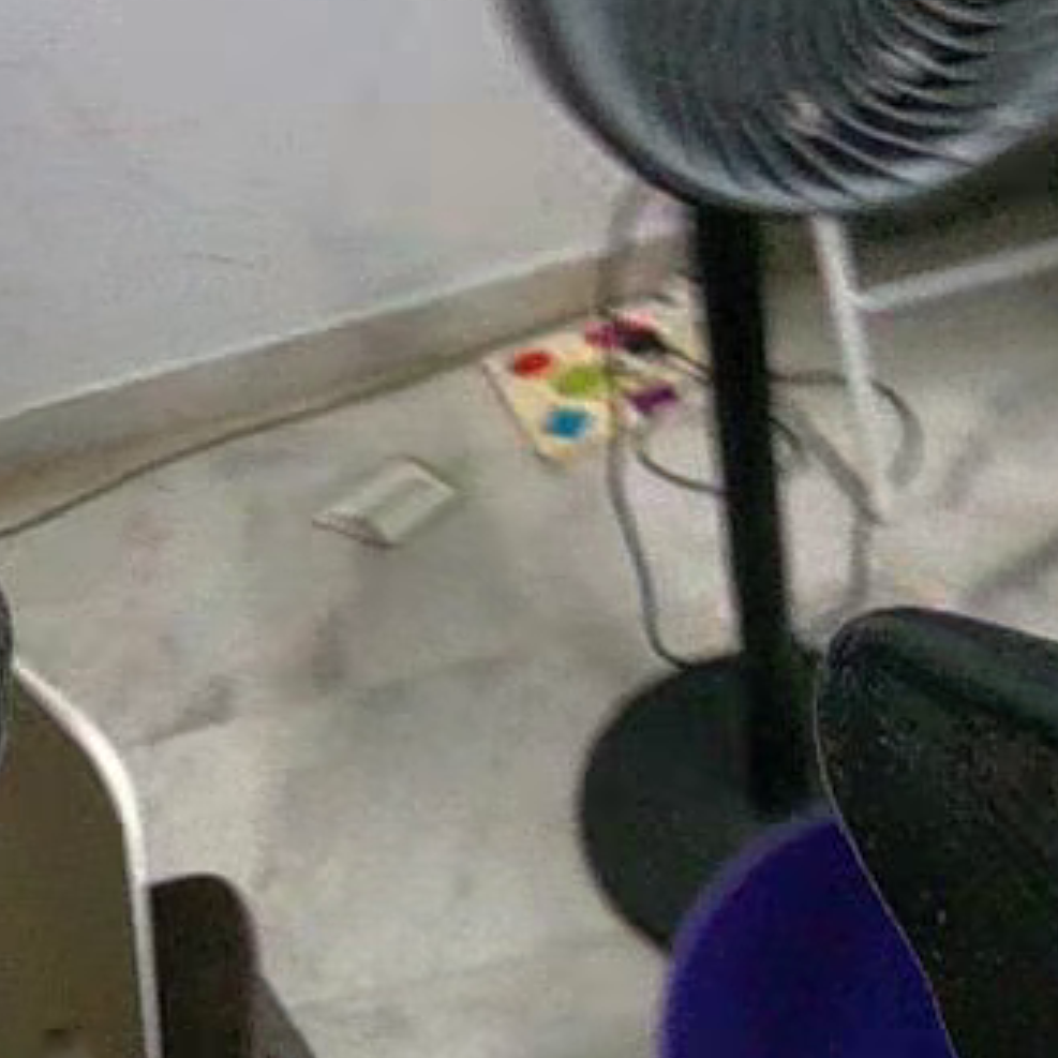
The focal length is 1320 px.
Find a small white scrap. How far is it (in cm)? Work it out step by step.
Location: (403, 500)
Edge pixels: (349, 535), (436, 473)
Apparent size = sqrt((436 - 349)**2 + (535 - 473)**2) = 107 px
Real size ~ 10.8 cm
Distance from the camera = focal length * real size / apparent size = 1320 * 10.8 / 107 = 133.2 cm
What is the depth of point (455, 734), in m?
1.072
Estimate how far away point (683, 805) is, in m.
0.951
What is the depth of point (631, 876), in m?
0.929
